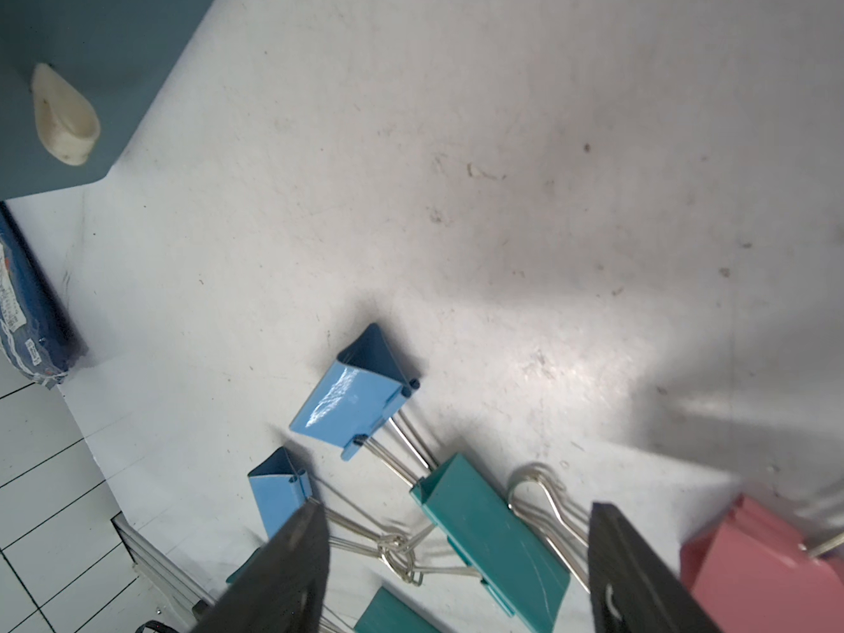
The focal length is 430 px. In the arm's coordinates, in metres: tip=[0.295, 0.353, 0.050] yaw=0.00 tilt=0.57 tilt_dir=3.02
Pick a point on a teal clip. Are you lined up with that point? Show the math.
Teal clip: at (491, 535)
Going straight down, the gripper lands at: (524, 433)
Error right in the picture ≈ -0.003 m
Error up in the picture ≈ -0.029 m
Picture right, in the arm's axes = (cos(yaw), sin(yaw)) = (cos(0.00), sin(0.00)) = (1.000, 0.000)
Picture up, in the arm's axes = (-sin(yaw), cos(yaw)) = (0.000, 1.000)
Move = error right × picture right + error up × picture up = -0.003 × (1.000, 0.000) + (-0.029) × (0.000, 1.000) = (-0.003, -0.029) m
New position = tip + move = (0.295, 0.353) + (-0.003, -0.029) = (0.292, 0.324) m
Length of the move = √((-0.003)² + (-0.029)²) = 0.029 m
Lined up (within 0.02 m)? 0.029 ≥ 0.02, so no
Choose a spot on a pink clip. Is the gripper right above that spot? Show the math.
Pink clip: at (787, 577)
Going straight down, the gripper lands at: (524, 433)
Error right in the picture ≈ 0.061 m
Error up in the picture ≈ 0.000 m
Picture right, in the arm's axes = (cos(yaw), sin(yaw)) = (cos(0.00), sin(0.00)) = (1.000, 0.000)
Picture up, in the arm's axes = (-sin(yaw), cos(yaw)) = (0.000, 1.000)
Move = error right × picture right + error up × picture up = 0.061 × (1.000, 0.000) + 0.000 × (0.000, 1.000) = (0.061, 0.000) m
New position = tip + move = (0.295, 0.353) + (0.061, 0.000) = (0.356, 0.353) m
Length of the move = √(0.061² + 0.000²) = 0.061 m
Lined up (within 0.02 m)? 0.061 ≥ 0.02, so no
